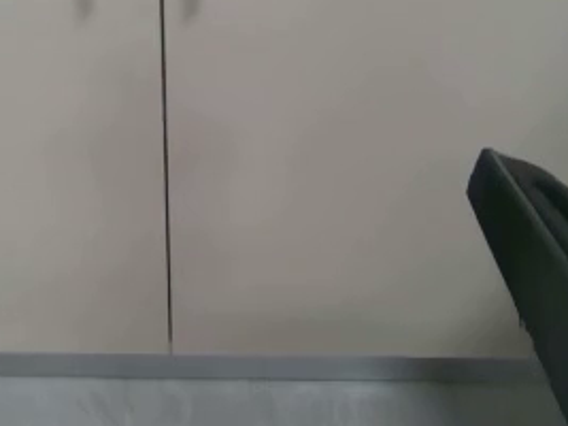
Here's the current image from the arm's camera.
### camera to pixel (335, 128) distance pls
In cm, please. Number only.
60.9

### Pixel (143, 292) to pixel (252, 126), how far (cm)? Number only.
22.9

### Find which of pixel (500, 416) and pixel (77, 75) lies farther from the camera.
pixel (500, 416)

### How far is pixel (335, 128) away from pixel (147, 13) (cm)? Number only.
18.7

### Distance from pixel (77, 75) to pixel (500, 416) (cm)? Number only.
66.1

